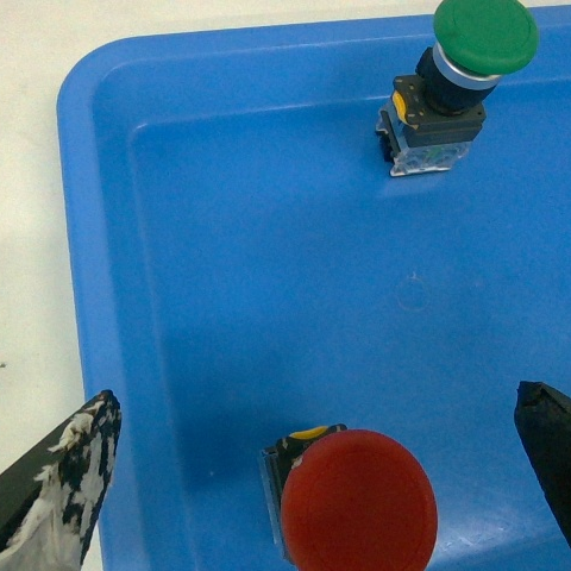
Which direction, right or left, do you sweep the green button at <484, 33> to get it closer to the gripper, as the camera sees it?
left

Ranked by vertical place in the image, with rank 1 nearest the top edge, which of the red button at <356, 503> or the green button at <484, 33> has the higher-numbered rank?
the red button

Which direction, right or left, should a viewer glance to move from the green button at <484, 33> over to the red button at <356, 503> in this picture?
left

